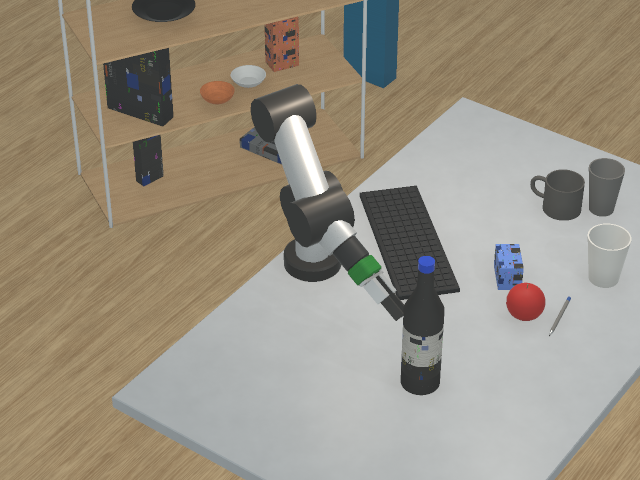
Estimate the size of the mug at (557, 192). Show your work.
True span ≈ 11.1 cm
Opposite edges: (557, 170), (557, 219)
Span in the image = 219 − 170 = 49 px
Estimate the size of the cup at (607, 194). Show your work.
True span ≈ 12.3 cm
Opposite edges: (607, 158), (607, 215)
Span in the image = 215 − 158 = 57 px
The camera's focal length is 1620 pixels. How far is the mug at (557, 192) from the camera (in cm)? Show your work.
Distance = focal length × true span ÷ span in the image = 1620 × 11.1 ÷ 49 = 367.0 cm
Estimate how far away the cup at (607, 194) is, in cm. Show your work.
Distance = focal length × true span ÷ span in the image = 1620 × 12.3 ÷ 57 = 349.6 cm
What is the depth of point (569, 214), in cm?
350.2
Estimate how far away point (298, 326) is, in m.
3.243
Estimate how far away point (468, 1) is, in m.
6.024
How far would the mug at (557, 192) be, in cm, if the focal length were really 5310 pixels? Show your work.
Distance = focal length × true span ÷ span in the image = 5310 × 11.1 ÷ 49 = 1202.9 cm
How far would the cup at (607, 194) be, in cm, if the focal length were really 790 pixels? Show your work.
Distance = focal length × true span ÷ span in the image = 790 × 12.3 ÷ 57 = 170.5 cm
